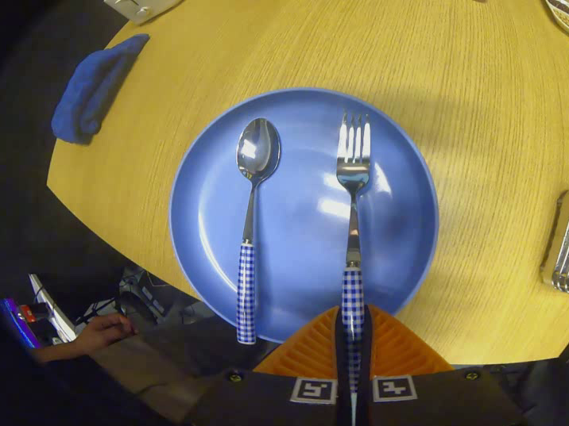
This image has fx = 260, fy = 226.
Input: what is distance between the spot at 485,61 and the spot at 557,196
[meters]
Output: 0.16 m.
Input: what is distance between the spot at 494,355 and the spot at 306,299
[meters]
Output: 0.20 m.
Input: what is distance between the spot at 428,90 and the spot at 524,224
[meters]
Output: 0.16 m.
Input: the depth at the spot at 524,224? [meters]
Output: 0.15 m.
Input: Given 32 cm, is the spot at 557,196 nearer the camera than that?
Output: Yep.
